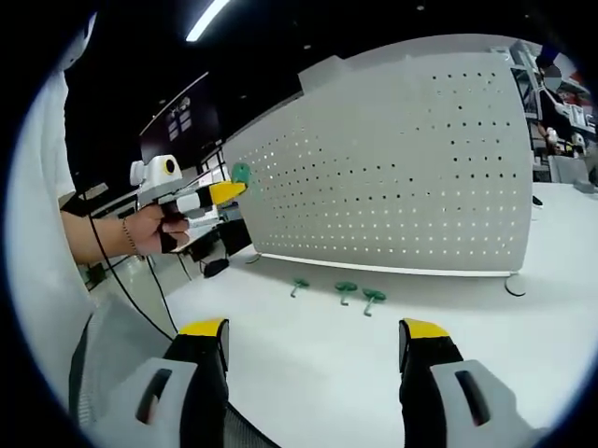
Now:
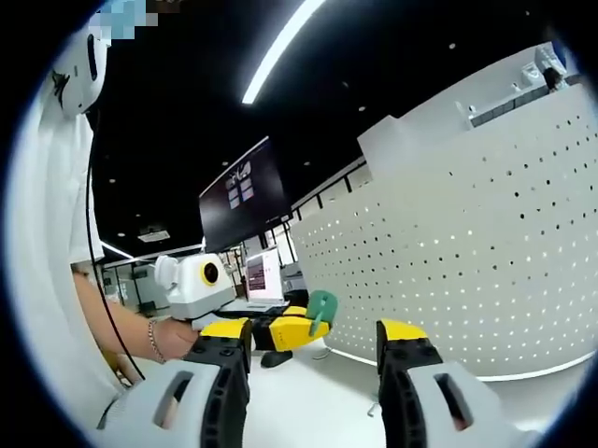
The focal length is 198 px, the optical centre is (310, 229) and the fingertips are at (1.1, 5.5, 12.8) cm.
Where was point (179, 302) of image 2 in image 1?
[149, 188]
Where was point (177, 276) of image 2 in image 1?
[146, 173]
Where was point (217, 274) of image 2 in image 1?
[173, 167]
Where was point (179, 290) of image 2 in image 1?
[149, 180]
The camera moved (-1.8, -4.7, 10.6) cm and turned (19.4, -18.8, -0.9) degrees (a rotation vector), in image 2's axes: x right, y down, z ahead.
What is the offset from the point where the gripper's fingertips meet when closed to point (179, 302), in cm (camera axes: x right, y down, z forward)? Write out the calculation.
Same point in image 1: (149, 188)
Lens distortion: too large to triangulate
Depth by eye ≈ 16.1 cm
Right of the camera ≈ -13.4 cm
Down from the camera ≈ 7.6 cm
Offset = (right, down, depth) − fingertips = (-13.4, 7.6, 16.1) − (1.1, 5.5, 12.8) = (-14.5, 2.1, 3.3) cm
Between the fingers? no
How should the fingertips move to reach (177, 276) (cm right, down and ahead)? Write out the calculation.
Same point in image 1: (146, 173)
Lens distortion: too large to triangulate
Depth by eye ≈ 17.0 cm
Right of the camera ≈ -14.1 cm
Down from the camera ≈ 5.0 cm
Offset = (right, down, depth) − fingertips = (-14.1, 5.0, 17.0) − (1.1, 5.5, 12.8) = (-15.2, -0.5, 4.2) cm
Between the fingers? no
